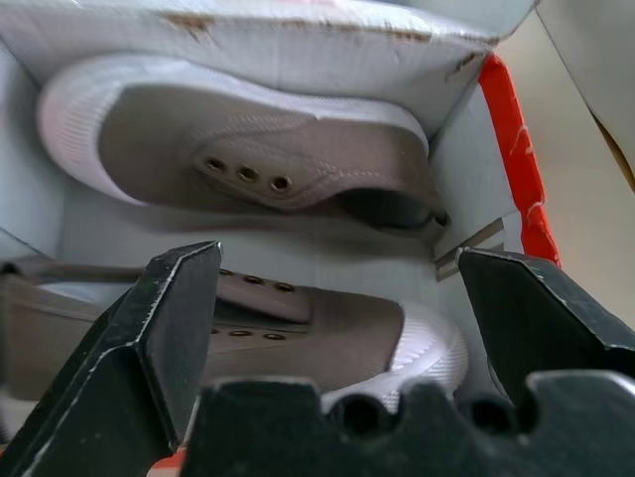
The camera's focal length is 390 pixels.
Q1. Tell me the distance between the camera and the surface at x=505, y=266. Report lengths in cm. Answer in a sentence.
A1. Seen from the camera, the surface at x=505, y=266 lies at a depth of 7.9 cm.

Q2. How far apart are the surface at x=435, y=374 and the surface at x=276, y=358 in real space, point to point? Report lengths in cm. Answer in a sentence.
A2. The distance of the surface at x=435, y=374 from the surface at x=276, y=358 is about 5.6 cm.

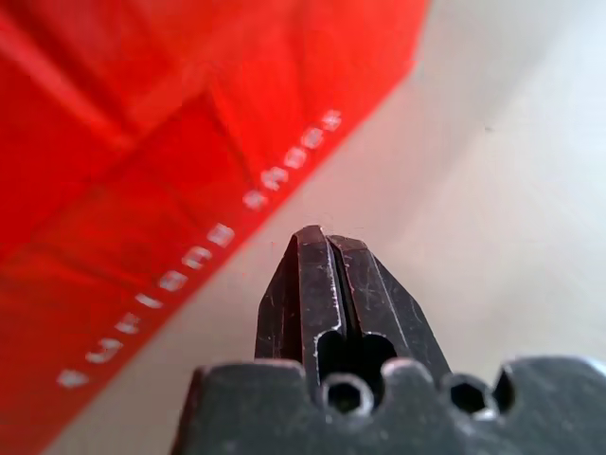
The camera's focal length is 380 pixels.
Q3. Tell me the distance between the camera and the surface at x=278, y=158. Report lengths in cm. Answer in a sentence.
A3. Seen from the camera, the surface at x=278, y=158 lies at a depth of 12.5 cm.

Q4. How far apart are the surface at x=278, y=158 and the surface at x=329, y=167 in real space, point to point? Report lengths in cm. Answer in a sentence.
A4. The distance of the surface at x=278, y=158 from the surface at x=329, y=167 is about 3.2 cm.

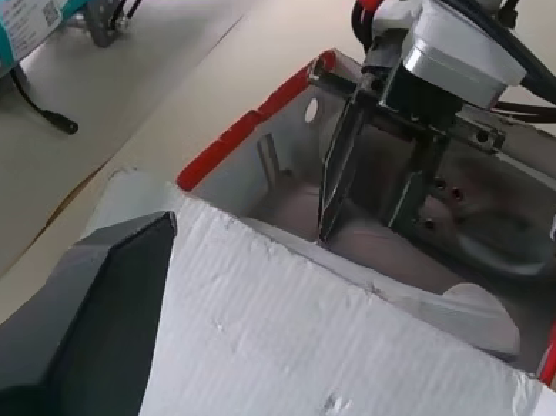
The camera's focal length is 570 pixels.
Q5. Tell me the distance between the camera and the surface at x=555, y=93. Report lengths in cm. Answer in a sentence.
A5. Seen from the camera, the surface at x=555, y=93 lies at a depth of 23.2 cm.

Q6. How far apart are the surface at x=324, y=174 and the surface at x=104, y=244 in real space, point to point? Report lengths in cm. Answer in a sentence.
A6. The distance of the surface at x=324, y=174 from the surface at x=104, y=244 is about 21.5 cm.

